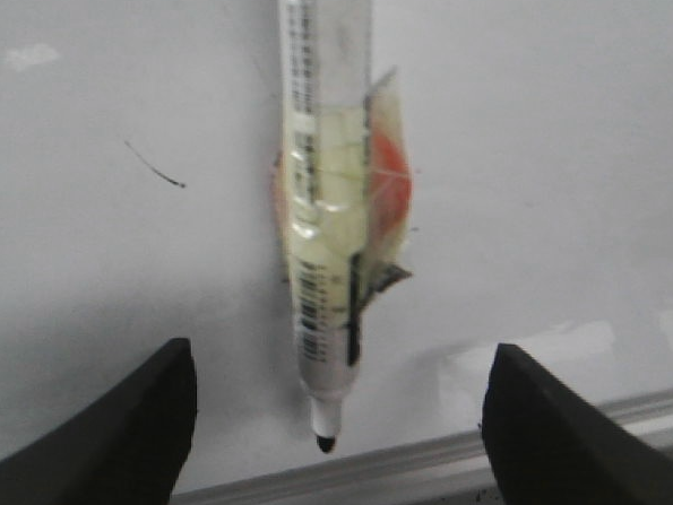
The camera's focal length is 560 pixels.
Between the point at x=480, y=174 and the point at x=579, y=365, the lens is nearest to the point at x=480, y=174.
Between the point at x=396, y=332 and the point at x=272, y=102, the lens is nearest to the point at x=272, y=102.
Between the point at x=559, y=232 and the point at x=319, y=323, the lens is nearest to the point at x=319, y=323.
